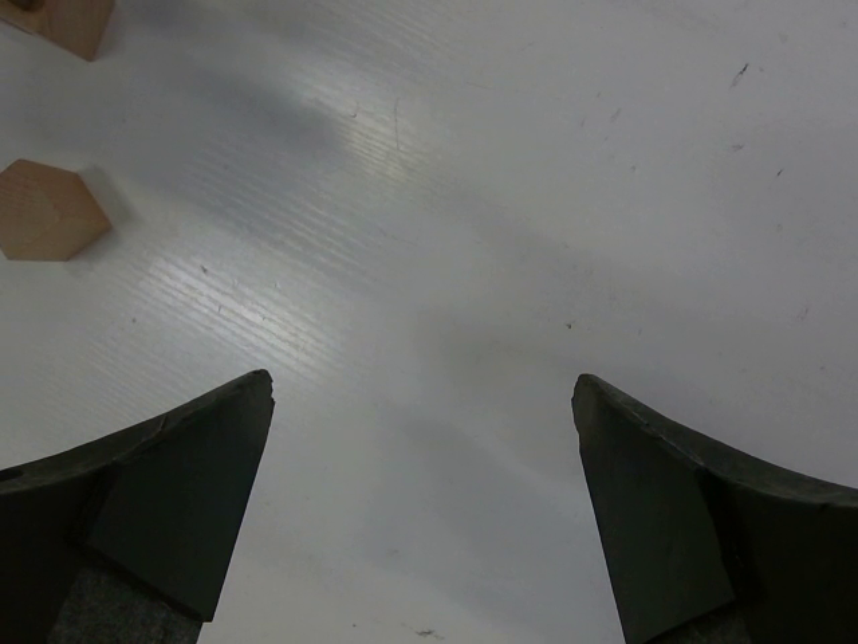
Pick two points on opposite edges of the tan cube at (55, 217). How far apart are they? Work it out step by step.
Real size ~ 3.9 cm
Edge pixels: (55, 168), (55, 259)
Size in the image = 259 - 168 = 91 px
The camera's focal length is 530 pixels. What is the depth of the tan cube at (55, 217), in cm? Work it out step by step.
Depth = focal length * real size / size in the image = 530 * 3.9 / 91 = 22.7 cm
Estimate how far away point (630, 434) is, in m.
0.10
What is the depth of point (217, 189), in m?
0.23
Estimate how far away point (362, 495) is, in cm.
24.0
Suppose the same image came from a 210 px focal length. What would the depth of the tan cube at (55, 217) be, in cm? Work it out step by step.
Depth = focal length * real size / size in the image = 210 * 3.9 / 91 = 9.0 cm
